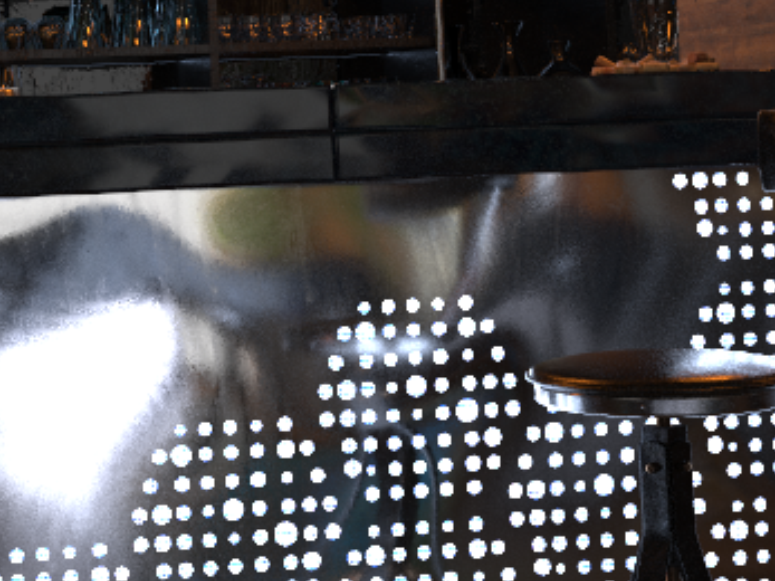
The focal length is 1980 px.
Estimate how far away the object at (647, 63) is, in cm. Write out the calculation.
Edge pixels: (593, 65), (717, 62)
Real size ≈ 20.0 cm
Size in the image = √((717 − 593)² + (65 − 62)²) = 124 px
Distance = focal length × real size ÷ size in the image = 1980 × 20.0 ÷ 124 = 319.4 cm
